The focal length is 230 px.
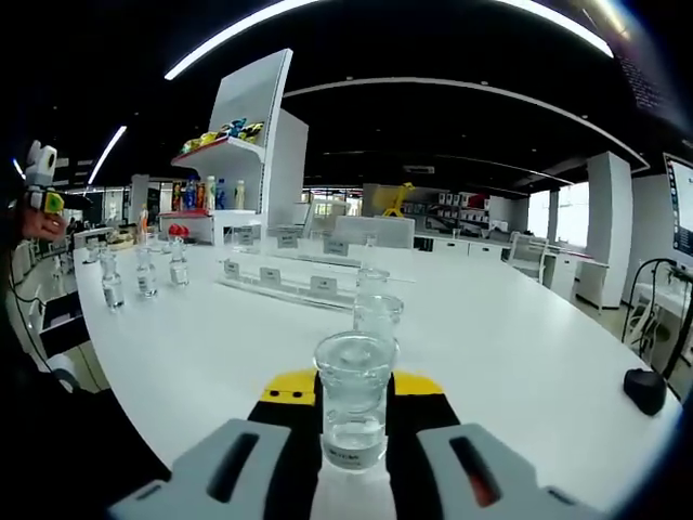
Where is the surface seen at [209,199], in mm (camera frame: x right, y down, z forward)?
(-739, -310, 957)

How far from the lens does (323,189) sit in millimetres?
5817

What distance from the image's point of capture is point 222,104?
1.233 m

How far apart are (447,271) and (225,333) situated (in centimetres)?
68.0

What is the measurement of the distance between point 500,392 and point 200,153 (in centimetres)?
152.5

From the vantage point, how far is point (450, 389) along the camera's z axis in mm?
189

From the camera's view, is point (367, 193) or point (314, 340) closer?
point (314, 340)

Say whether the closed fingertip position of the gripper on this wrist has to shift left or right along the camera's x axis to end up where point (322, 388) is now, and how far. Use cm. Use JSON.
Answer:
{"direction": "left", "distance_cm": 2.8}

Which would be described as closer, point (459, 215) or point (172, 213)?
point (172, 213)

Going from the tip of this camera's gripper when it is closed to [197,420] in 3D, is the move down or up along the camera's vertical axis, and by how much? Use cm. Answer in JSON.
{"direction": "down", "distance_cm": 7.4}

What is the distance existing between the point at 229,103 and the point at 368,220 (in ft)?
4.561

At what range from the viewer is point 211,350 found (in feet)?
0.714

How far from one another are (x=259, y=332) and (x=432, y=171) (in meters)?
5.842

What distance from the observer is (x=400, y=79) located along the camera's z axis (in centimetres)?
211.7

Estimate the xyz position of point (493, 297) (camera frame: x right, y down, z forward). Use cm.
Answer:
(33.0, 8.7, 47.5)

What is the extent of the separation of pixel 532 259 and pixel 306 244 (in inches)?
102.81

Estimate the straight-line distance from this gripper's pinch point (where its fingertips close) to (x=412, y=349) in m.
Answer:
0.162

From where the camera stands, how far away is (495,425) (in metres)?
0.132

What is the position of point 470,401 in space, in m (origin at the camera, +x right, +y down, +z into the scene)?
(0.109, 0.134, 0.168)

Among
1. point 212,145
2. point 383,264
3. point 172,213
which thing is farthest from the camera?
point 172,213

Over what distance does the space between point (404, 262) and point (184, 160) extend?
145.0 cm

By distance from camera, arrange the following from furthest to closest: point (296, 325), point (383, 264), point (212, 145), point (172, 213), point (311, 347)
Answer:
point (172, 213) → point (212, 145) → point (383, 264) → point (296, 325) → point (311, 347)

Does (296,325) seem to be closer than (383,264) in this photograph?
Yes

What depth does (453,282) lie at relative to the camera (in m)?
0.599

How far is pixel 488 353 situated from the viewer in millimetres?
248

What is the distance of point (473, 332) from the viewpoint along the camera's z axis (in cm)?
30.9

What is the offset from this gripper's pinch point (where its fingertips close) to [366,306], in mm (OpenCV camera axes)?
(-3, -22, 43)
